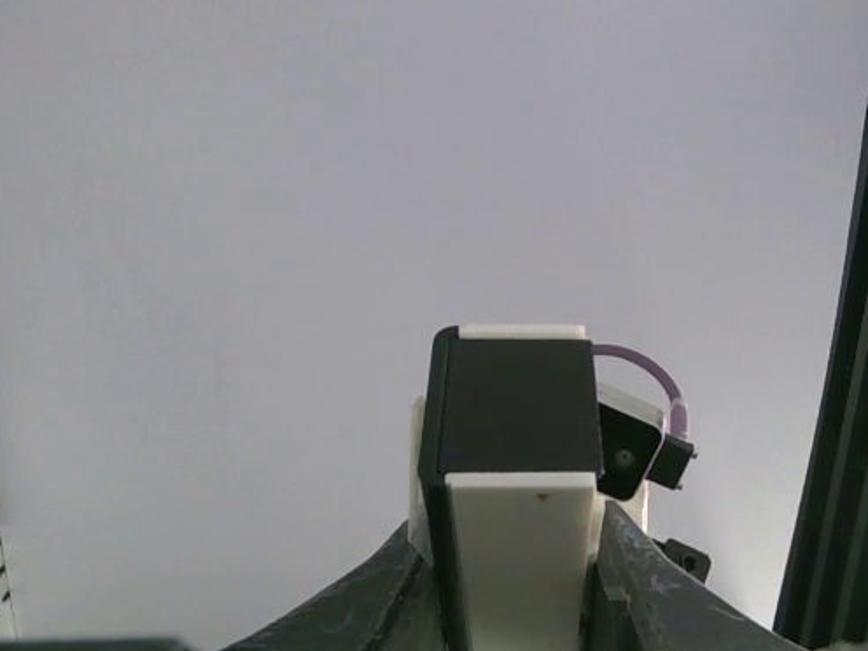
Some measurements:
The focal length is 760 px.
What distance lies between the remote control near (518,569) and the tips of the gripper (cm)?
4.4 cm

